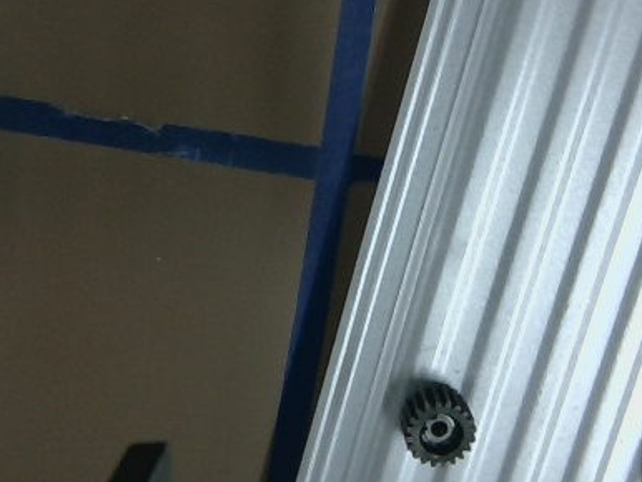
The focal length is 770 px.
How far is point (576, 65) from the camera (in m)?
0.227
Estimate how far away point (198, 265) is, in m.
0.234
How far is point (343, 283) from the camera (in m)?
0.237
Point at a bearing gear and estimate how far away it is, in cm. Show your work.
Location: (434, 419)
Edge pixels: (424, 384), (450, 463)
Size in the image = √((450 - 424)² + (463 - 384)²) = 83 px
True size ≈ 2.4 cm
Depth = focal length × true size / size in the image = 770 × 2.4 / 83 = 22.3 cm
